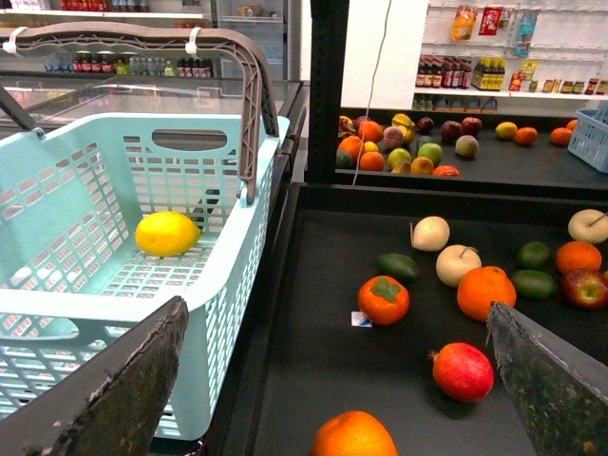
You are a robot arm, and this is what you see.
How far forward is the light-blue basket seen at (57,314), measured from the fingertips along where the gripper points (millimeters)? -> Something like 63 millimetres.
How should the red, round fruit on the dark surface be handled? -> Grasp it gently to avoid bruising.
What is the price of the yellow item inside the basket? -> The photo cannot show its price.
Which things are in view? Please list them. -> Baskets, assorted produce, bottles, shelves, a dark counter and gripper fingers.
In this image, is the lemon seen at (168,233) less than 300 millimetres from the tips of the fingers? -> no
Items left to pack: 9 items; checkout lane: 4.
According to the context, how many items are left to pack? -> 9 items
